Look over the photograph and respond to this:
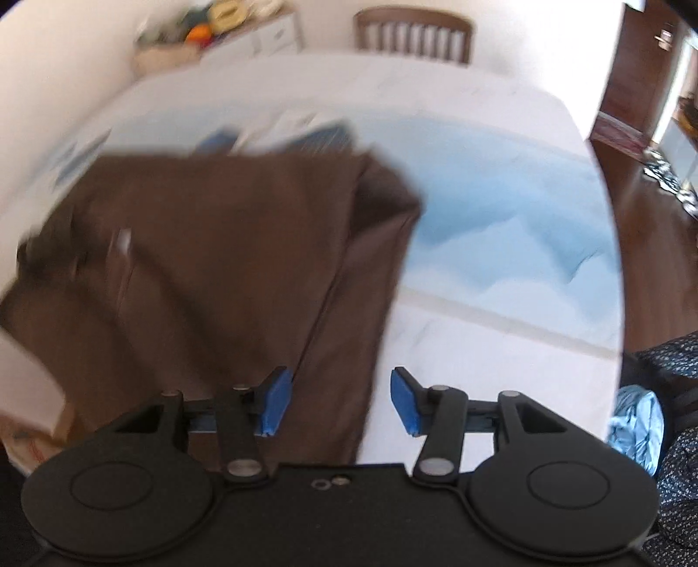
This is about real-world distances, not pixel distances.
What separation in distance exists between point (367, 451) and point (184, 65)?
1.076 m

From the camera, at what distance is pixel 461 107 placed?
42.6 cm

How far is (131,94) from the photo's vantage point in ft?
2.315

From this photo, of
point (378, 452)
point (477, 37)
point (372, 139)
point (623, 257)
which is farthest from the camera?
point (623, 257)

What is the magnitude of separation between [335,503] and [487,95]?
2.018ft

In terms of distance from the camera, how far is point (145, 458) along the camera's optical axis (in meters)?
0.052

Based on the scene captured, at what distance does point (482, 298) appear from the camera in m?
0.271

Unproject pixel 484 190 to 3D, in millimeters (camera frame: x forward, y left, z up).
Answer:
(332, -152, 128)

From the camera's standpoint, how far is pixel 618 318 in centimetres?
23.7

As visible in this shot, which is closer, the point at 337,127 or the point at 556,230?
the point at 556,230

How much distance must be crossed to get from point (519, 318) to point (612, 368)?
104mm

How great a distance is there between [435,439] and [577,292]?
0.280 m

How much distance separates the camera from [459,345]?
0.250 meters

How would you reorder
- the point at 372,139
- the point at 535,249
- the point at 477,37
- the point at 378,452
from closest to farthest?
the point at 378,452
the point at 535,249
the point at 372,139
the point at 477,37

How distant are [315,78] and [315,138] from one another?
0.778ft

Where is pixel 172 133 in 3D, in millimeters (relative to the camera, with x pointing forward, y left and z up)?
(470, 320, 307)

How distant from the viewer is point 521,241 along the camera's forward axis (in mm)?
296

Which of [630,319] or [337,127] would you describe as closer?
[337,127]

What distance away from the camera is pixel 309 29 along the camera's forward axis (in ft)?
3.215

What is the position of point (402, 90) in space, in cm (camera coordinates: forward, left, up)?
(46.0, -8.8, 35.5)

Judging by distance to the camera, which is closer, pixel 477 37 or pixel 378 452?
pixel 378 452

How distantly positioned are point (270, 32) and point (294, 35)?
0.166m

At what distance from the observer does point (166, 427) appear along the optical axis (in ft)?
0.224
